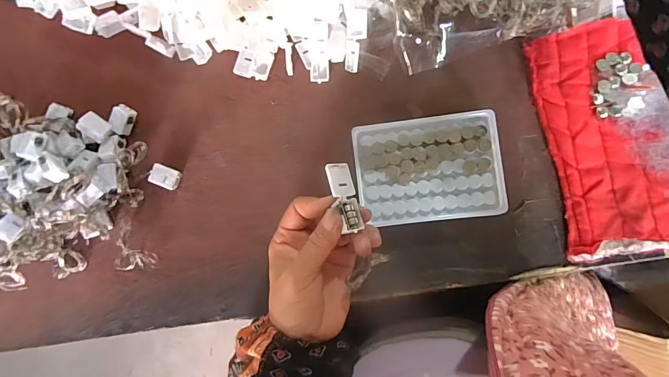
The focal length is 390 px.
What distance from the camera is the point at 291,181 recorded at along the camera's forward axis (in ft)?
1.265

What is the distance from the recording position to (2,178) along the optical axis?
368 mm

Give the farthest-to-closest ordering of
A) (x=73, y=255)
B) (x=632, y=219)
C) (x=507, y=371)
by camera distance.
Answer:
(x=73, y=255) > (x=632, y=219) > (x=507, y=371)

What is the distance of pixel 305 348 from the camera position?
30.1cm

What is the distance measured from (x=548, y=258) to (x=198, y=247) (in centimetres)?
34.0

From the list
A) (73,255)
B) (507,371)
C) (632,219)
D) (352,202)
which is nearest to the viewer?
(507,371)

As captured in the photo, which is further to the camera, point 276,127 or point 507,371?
point 276,127

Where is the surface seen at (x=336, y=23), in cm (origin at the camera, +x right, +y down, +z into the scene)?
(0.2, -16.0, 37.8)

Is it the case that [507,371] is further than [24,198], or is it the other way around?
[24,198]

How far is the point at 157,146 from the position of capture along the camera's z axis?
15.83 inches

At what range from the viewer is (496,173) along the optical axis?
0.352 meters

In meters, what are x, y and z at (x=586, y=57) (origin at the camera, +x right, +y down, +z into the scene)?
(0.234, -0.121, 0.362)

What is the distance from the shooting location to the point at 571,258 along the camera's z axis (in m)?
0.357

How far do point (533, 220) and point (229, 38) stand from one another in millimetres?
342

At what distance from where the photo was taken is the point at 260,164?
0.391 meters

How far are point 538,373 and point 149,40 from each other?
1.413ft

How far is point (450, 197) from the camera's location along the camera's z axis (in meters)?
0.356

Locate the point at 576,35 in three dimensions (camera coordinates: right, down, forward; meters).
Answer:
(0.226, -0.143, 0.364)

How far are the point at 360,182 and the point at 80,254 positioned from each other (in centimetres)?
29.9

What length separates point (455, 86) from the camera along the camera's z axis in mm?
380

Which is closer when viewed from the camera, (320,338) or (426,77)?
(320,338)

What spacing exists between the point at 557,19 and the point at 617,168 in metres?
0.146

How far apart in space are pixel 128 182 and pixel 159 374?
3.249 feet
